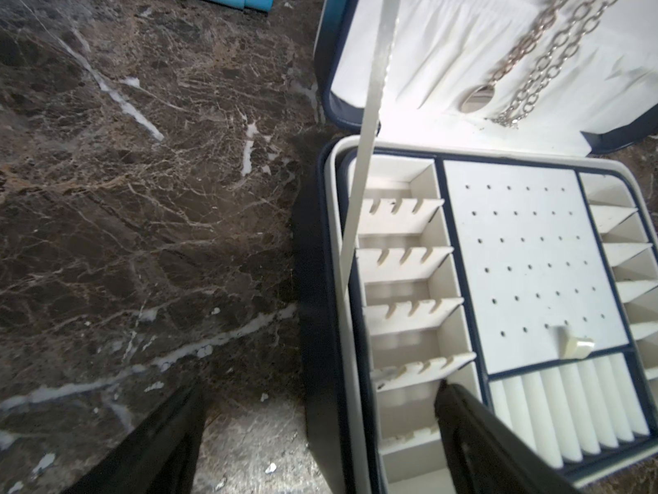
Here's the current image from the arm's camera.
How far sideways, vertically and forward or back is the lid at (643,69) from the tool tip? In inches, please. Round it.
right: 7 inches, up: 4 inches, forward: 5 inches

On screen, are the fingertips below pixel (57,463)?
no

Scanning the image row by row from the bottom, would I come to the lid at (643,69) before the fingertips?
no

